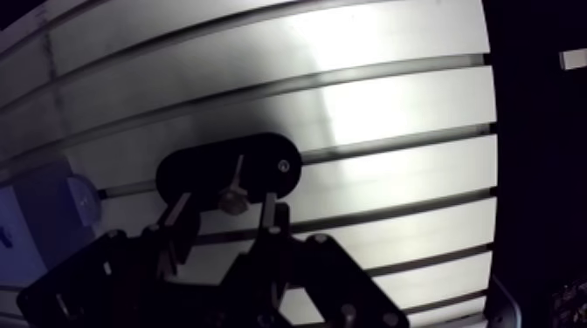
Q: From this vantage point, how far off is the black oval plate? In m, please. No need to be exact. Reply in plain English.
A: The camera sees the black oval plate at a depth of 0.21 m.
